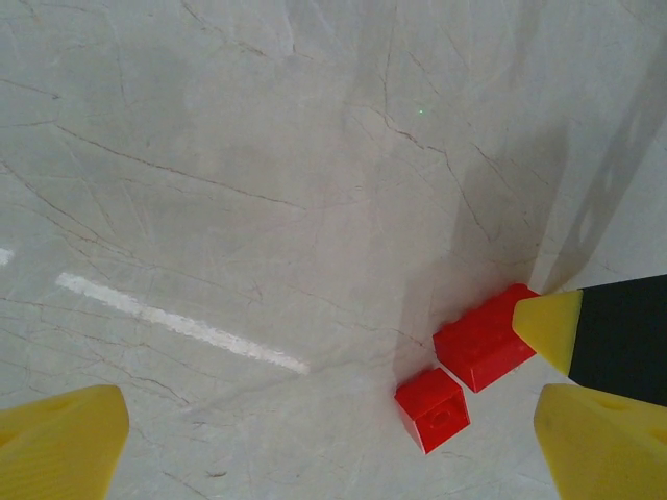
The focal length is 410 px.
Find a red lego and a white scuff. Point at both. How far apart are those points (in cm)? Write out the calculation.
Red lego: pixel (477, 346), depth ≈ 21.0 cm
White scuff: pixel (183, 325), depth ≈ 16.6 cm
Difference across the image ≈ 13.7 cm
Depth difference = 21.0 − 16.6 = 4.4 cm
Total distance = √(difference across the image² + depth difference²) = √(13.7² + 4.4²) = 14.4 cm
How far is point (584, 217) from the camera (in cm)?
24.4
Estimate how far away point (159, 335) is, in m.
0.164
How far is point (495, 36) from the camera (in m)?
0.178
